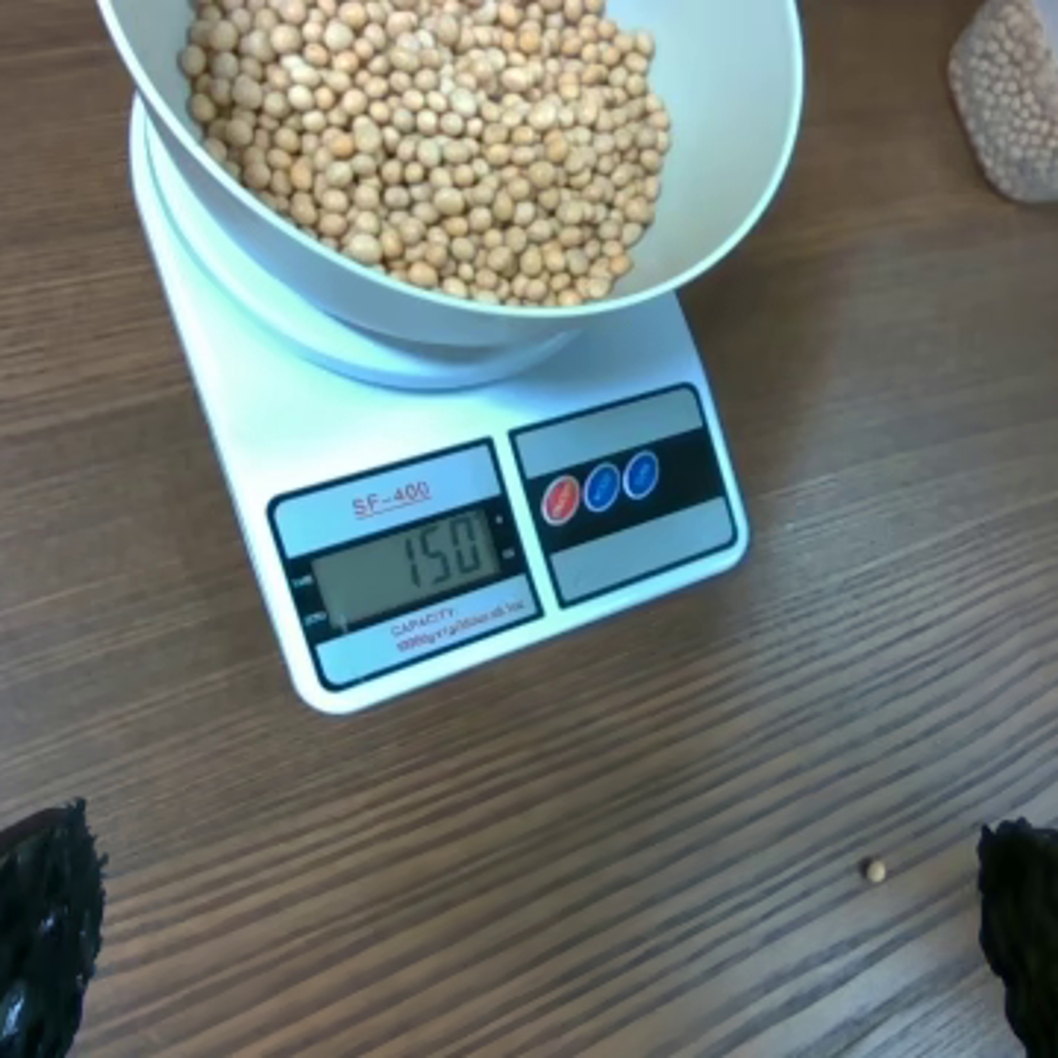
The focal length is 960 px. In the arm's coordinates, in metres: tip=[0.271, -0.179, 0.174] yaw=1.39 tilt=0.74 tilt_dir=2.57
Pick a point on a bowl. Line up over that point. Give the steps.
Bowl: at (727, 69)
Where the gripper would land: (337, 786)
Offset right in the picture ≈ 0.083 m
Offset up in the picture ≈ 0.194 m
Picture right, in the arm's axes = (cos(yaw), sin(yaw)) = (cos(1.39), sin(1.39)) = (0.180, 0.984)
Picture up, in the arm's axes = (-sin(yaw), cos(yaw)) = (-0.984, 0.180)
Move = offset right * picture right + offset up * picture up = 0.083 * (0.180, 0.984) + 0.194 * (-0.984, 0.180) = (-0.176, 0.117) m
New position = tip + move = (0.271, -0.179) + (-0.176, 0.117) = (0.095, -0.062) m
Distance to move = sqrt((-0.176)^2 + 0.117^2) = 0.211 m
Lined up already (within 0.02 m)? 0.211 >= 0.02, so no
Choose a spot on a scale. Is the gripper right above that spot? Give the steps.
Scale: at (486, 498)
Where the gripper would land: (337, 786)
Offset right in the picture ≈ 0.035 m
Offset up in the picture ≈ 0.083 m
Picture right, in the arm's axes = (cos(yaw), sin(yaw)) = (cos(1.39), sin(1.39)) = (0.180, 0.984)
Picture up, in the arm's axes = (-sin(yaw), cos(yaw)) = (-0.984, 0.180)
Move = offset right * picture right + offset up * picture up = 0.035 * (0.180, 0.984) + 0.083 * (-0.984, 0.180) = (-0.075, 0.049) m
New position = tip + move = (0.271, -0.179) + (-0.075, 0.049) = (0.196, -0.130) m
Distance to move = sqrt((-0.075)^2 + 0.049^2) = 0.090 m
Lined up (within 0.02 m)? 0.090 >= 0.02, so no
